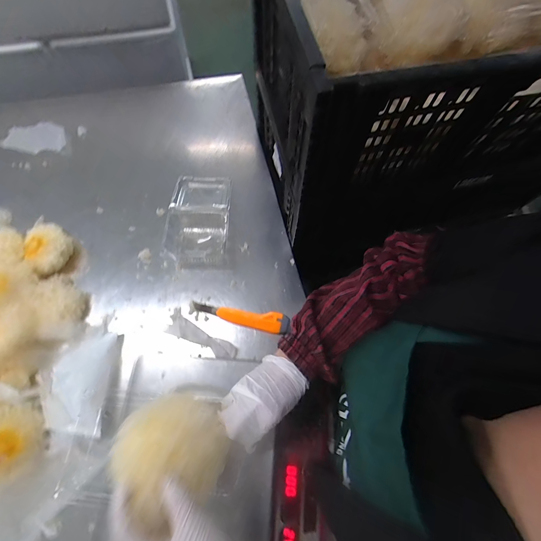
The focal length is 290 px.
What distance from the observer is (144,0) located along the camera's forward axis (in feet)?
2.83

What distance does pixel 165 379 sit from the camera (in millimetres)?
429

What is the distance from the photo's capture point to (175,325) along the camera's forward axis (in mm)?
562

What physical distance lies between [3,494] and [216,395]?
35.6 centimetres

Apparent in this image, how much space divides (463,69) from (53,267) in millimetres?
718

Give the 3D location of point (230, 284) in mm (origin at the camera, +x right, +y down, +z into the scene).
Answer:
(-84, 30, 603)

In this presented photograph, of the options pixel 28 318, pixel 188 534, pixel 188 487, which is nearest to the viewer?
pixel 188 534

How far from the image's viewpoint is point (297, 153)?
38.7 cm

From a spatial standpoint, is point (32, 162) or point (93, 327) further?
point (32, 162)

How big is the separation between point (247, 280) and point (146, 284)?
0.699 ft

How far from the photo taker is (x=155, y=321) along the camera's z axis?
1.884 feet

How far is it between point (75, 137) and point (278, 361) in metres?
0.79

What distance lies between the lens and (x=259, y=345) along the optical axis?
1.817ft

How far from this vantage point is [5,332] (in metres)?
0.48

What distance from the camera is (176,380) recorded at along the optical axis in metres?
0.43

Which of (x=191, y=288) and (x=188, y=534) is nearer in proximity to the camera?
(x=188, y=534)

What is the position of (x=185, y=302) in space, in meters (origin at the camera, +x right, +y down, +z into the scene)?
(-0.174, 0.066, 0.587)

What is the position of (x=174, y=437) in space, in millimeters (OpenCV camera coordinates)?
(-101, 175, 299)

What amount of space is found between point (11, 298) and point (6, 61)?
93.9 cm

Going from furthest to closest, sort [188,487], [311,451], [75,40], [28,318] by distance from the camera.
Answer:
1. [75,40]
2. [28,318]
3. [311,451]
4. [188,487]

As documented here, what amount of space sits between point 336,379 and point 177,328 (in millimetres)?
333

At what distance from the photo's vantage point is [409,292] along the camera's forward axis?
0.36 m

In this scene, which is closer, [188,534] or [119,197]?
[188,534]
